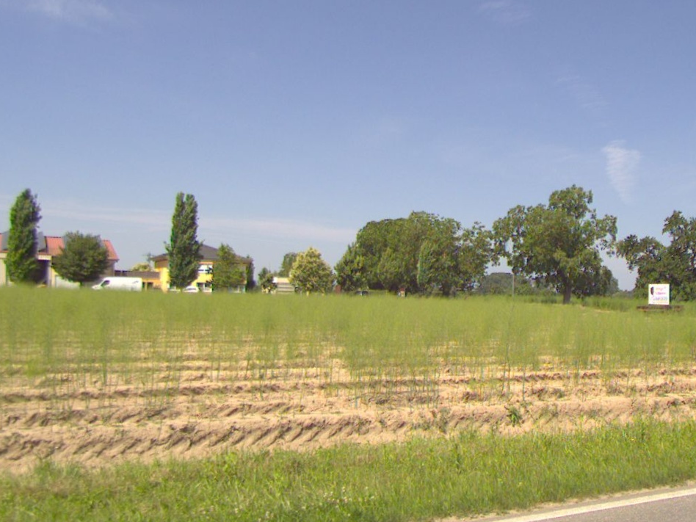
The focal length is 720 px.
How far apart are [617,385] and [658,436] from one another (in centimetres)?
659

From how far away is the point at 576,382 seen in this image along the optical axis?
13563 millimetres

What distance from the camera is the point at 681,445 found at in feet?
22.5

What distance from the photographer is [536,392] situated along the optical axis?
1309cm

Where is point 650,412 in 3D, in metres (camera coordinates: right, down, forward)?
(4.32, 2.07, 9.79)

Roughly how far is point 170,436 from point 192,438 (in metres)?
0.24

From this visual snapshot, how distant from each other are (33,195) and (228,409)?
81.3m

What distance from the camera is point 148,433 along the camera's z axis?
8.43 meters

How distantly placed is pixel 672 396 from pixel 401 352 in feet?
15.4

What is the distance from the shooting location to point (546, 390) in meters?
13.1

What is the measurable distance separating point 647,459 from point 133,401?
276 inches

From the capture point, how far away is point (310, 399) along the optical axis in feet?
37.3

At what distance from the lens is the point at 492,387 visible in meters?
12.8

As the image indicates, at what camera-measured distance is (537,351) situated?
1307 cm

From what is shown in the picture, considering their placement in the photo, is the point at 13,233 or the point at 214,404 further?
the point at 13,233

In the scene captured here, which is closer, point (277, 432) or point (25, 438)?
point (25, 438)

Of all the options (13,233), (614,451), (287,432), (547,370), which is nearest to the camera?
(614,451)

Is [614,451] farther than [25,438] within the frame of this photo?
No

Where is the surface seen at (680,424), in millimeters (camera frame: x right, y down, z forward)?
(4339, 2045, 8905)

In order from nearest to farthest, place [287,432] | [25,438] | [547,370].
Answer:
[25,438] → [287,432] → [547,370]

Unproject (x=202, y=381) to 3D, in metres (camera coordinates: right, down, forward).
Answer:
(-2.46, 2.00, 12.64)

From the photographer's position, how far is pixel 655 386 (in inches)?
564

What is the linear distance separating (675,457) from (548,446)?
122 centimetres
